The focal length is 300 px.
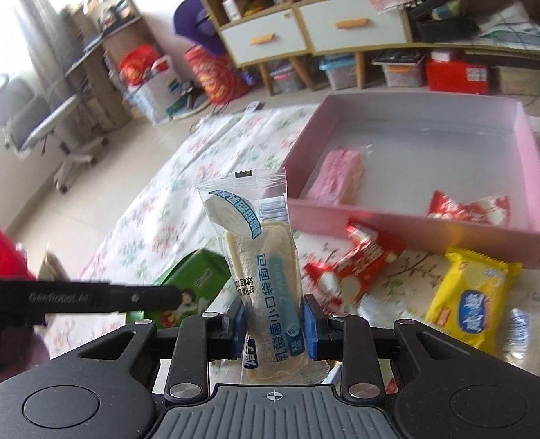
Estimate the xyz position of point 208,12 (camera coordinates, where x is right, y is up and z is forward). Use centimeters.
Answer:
(-26.6, 89.2, 107.5)

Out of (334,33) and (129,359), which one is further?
(334,33)

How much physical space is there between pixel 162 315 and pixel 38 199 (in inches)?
99.65

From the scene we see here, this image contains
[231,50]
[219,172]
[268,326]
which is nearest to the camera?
[268,326]

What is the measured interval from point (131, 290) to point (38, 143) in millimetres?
2460

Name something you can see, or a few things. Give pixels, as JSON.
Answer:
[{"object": "clear bread packet", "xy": [259, 257]}]

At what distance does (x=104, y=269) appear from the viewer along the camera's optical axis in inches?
15.48

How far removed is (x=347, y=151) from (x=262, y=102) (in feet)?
3.73

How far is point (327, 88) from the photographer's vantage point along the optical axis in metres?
1.21

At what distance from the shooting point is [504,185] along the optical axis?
9.20 inches

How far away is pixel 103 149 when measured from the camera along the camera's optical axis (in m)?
2.05

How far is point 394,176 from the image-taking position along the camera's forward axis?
0.978ft

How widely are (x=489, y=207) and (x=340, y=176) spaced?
0.14 meters

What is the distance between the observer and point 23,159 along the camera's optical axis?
175.9 cm

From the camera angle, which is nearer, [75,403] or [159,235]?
[75,403]

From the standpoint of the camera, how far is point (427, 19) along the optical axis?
2.372 feet

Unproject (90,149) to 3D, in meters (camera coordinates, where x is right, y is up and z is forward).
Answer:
(-1.388, 0.548, 2.031)

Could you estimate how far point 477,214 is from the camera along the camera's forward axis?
0.20 m
